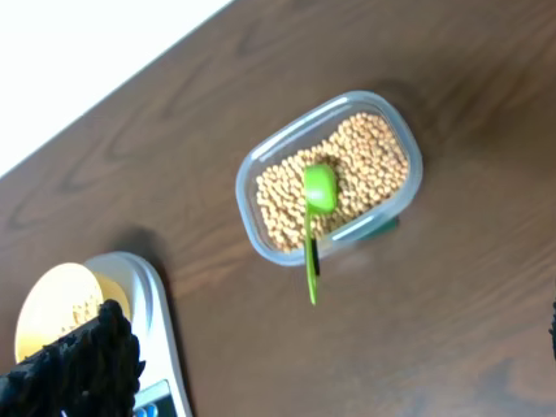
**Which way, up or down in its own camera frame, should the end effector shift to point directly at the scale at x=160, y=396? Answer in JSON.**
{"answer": "down"}

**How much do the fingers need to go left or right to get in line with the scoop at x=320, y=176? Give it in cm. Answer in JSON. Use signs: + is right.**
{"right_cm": -0.9}

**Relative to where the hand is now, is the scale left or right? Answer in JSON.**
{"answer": "left"}

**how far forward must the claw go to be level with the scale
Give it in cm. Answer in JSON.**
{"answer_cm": 21.2}

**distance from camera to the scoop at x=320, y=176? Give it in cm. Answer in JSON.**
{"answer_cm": 36.2}

